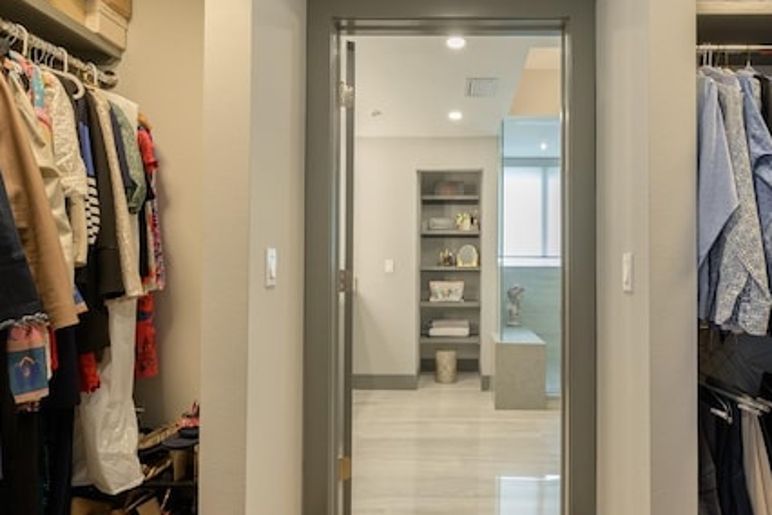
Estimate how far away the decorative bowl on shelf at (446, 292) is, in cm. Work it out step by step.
Edge pixels: (429, 291), (464, 291)
Real size ~ 37.3 cm
Apparent size = 464 - 429 = 35 px
Focal length ~ 500 px
Depth = focal length * real size / apparent size = 500 * 37.3 / 35 = 532.9 cm
